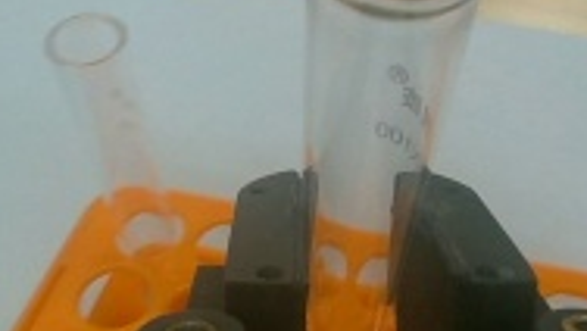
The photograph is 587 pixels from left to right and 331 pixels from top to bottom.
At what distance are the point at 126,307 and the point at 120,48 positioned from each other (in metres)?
0.069

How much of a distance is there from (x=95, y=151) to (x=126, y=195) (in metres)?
0.018

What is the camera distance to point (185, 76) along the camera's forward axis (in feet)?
1.006

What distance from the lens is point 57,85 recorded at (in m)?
0.302

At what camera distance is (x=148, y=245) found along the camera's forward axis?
180mm

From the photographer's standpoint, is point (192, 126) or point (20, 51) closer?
point (192, 126)

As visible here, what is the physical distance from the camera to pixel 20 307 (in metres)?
0.223

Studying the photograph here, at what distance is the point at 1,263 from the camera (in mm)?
235

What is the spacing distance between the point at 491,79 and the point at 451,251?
0.784 feet

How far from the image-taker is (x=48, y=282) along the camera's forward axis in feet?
0.563

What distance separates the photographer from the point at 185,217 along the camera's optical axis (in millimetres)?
186

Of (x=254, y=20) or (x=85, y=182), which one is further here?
(x=254, y=20)

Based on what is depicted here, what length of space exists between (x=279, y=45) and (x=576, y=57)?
13.6cm

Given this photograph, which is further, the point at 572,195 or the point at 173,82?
the point at 173,82

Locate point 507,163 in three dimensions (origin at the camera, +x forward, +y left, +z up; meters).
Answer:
(0.268, -0.084, 0.000)

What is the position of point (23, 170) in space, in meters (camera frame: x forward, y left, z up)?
(0.267, 0.105, -0.002)

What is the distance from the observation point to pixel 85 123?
14.9 centimetres
